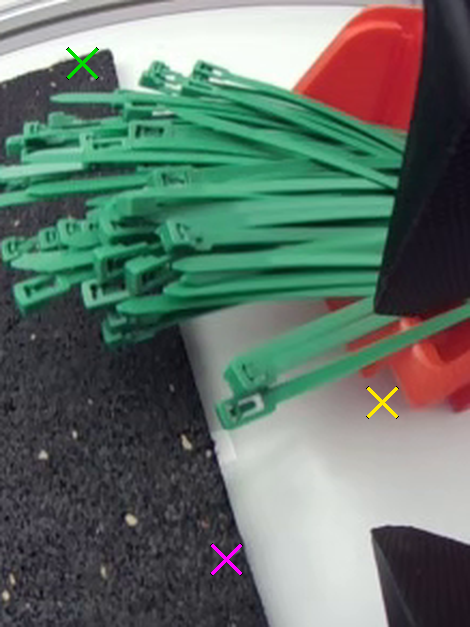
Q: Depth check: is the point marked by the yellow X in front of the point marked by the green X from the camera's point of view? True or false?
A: True.
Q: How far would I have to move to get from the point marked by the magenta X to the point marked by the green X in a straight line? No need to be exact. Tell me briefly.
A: About 34 centimetres apart.
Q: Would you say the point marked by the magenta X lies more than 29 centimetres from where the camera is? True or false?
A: False.
